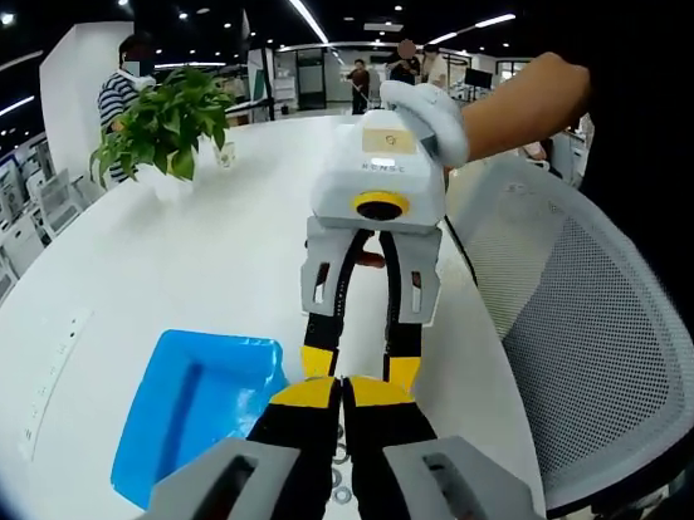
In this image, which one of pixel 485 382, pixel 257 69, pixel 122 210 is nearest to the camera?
pixel 485 382

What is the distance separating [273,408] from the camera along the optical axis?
76 millimetres

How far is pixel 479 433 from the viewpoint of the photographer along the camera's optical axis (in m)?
0.172

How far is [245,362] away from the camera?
21.4 centimetres

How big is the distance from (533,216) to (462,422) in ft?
0.908

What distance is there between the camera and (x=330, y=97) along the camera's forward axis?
527.4 centimetres

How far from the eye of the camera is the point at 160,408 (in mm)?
165

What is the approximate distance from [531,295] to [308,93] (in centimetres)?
635.0

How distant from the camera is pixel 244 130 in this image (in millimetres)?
1388

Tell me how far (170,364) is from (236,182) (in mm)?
550

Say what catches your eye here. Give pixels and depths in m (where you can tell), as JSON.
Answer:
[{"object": "mesh chair", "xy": [610, 333]}, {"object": "container", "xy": [195, 401], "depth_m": 0.196}]

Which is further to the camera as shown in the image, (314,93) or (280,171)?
(314,93)

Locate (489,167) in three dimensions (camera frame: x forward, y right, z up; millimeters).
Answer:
(358, 227, 145)

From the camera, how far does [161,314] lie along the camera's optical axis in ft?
0.929

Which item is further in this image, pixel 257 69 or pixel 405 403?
pixel 257 69

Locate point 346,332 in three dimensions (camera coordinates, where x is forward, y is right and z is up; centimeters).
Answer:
(27.2, 0.0, -7.6)

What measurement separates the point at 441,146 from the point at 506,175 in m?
0.296

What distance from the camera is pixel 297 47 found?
4524 mm
